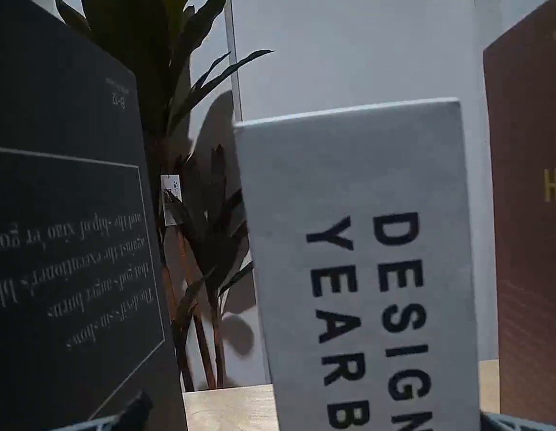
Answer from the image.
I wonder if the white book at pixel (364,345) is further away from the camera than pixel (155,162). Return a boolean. False
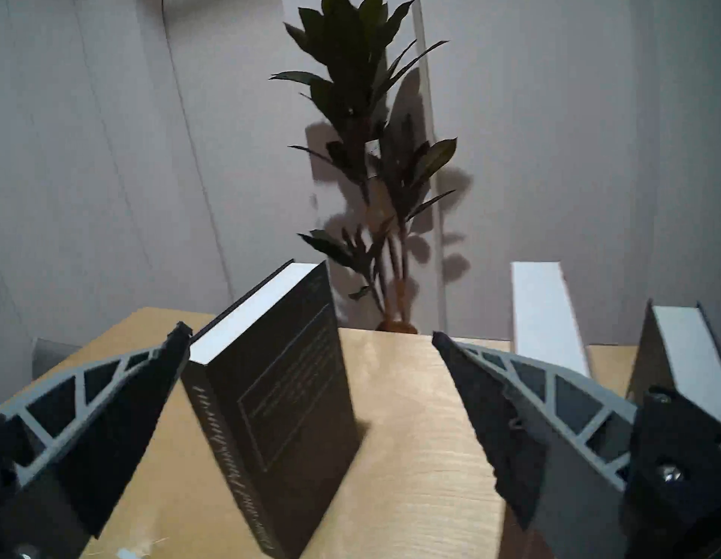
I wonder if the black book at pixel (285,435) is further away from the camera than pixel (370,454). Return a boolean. False
